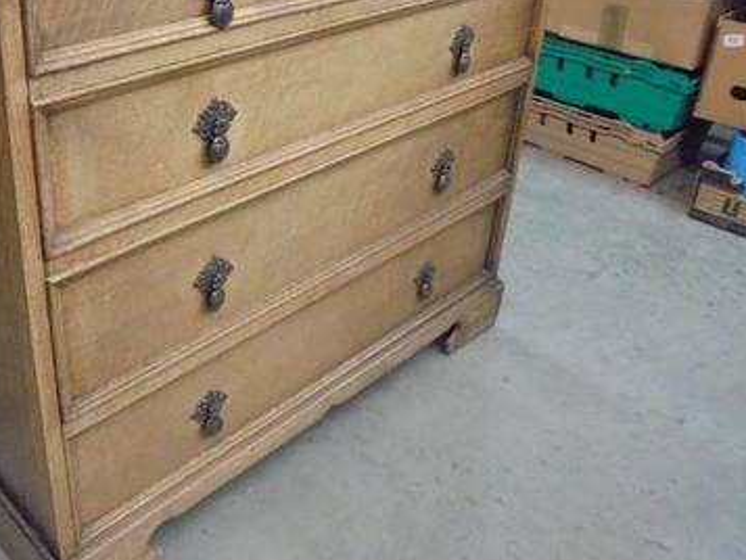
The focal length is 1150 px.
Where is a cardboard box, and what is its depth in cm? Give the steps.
Pixel: (640, 7)
Endpoints: (548, 1), (738, 5)
Size in pixels = sqrt((738 - 548)^2 + (5 - 1)^2) = 190 px
Physical size ≈ 44.1 cm
Distance from the camera = focal length * physical size / size in pixels = 1150 * 44.1 / 190 = 266.9 cm
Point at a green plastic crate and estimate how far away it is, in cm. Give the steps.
Pixel: (617, 84)
Endpoints: (540, 63), (692, 107)
Size in pixels = sqrt((692 - 540)^2 + (107 - 63)^2) = 158 px
Physical size ≈ 37.3 cm
Distance from the camera = focal length * physical size / size in pixels = 1150 * 37.3 / 158 = 271.5 cm
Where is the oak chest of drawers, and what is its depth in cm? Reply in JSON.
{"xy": [178, 147], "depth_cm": 159.6}
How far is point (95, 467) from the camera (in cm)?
168.6
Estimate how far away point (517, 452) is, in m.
1.982
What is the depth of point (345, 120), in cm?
176.8
